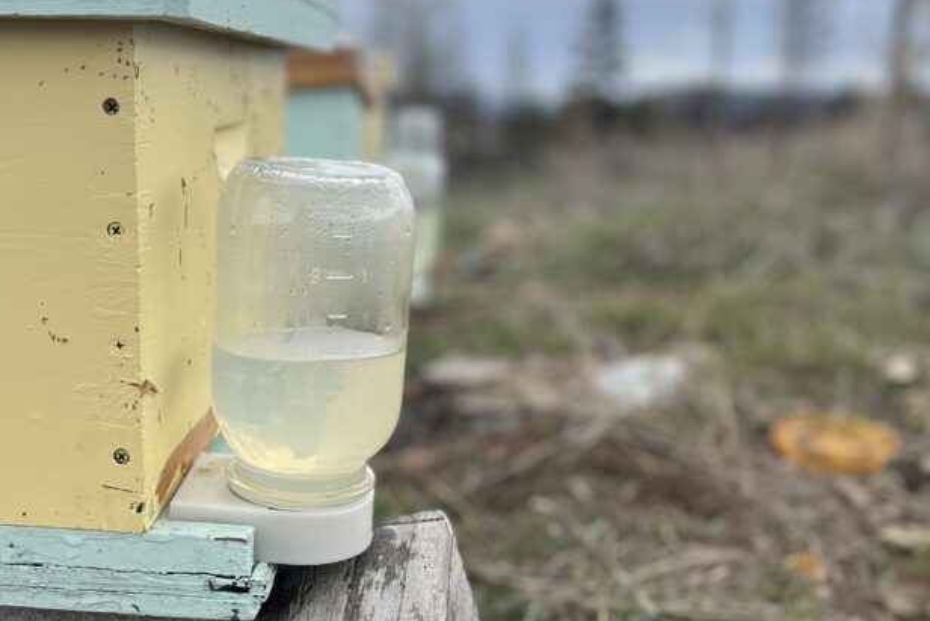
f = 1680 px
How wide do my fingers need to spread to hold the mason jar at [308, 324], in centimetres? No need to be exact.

My estimate is 9 cm.

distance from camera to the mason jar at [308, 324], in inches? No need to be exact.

About 33 in from the camera.

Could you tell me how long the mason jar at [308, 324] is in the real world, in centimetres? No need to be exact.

Estimated 17 cm.

